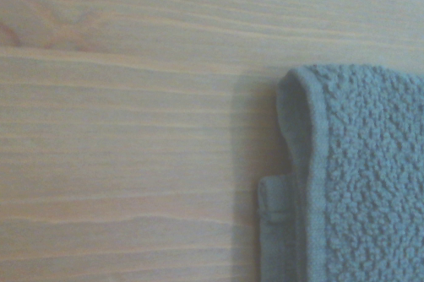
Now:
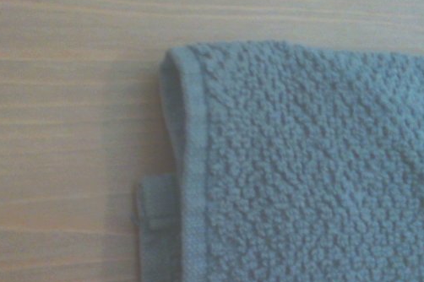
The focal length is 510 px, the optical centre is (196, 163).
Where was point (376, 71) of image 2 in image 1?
out of view
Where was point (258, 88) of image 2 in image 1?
[364, 107]
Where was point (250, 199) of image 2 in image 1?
[358, 202]
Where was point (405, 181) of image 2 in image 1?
out of view
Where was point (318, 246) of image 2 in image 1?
[411, 246]
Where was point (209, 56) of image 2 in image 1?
[328, 78]
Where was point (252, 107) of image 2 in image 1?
[359, 123]
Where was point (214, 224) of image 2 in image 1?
[332, 222]
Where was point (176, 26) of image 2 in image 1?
[288, 47]
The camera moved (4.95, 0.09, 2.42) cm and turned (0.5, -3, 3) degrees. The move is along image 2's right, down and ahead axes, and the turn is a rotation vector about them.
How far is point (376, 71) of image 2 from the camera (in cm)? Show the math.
In image 1: out of view, so can't triangulate
Depth by eye ~ 17.4 cm
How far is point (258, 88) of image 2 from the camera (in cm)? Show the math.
In image 1: (364, 107)
Lens distortion: small
With the camera's turn undone = (364, 107) rotated by (-0.5, 3, -3) degrees = (391, 101)
Shift in x = 391 - 258 = 133 px
Pixels from centre = 391 - 196 = 195 px
Depth = (focal length * move right - pixels from centre * move ahead) / shift = (510 * 4.95 - 195 * 2.42) / 133 = (2524.5 - 471.9) / 133 = 2052.6 / 133 = 15.4 cm
